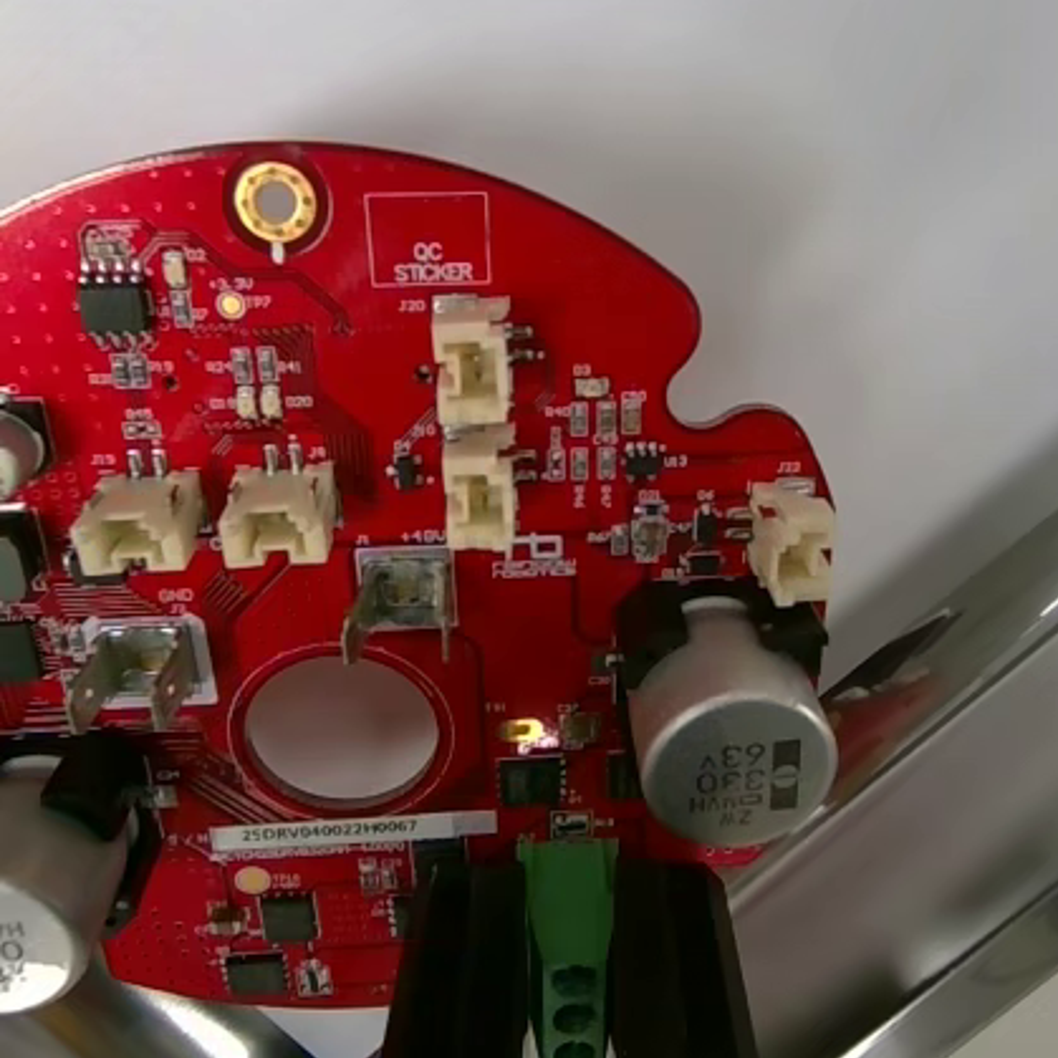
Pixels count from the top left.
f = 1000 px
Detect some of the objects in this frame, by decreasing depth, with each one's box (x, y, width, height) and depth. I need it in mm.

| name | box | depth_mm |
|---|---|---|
| shiny metal part | [629, 596, 209, 252] | 90 |
| red circuit board | [0, 144, 828, 863] | 87 |

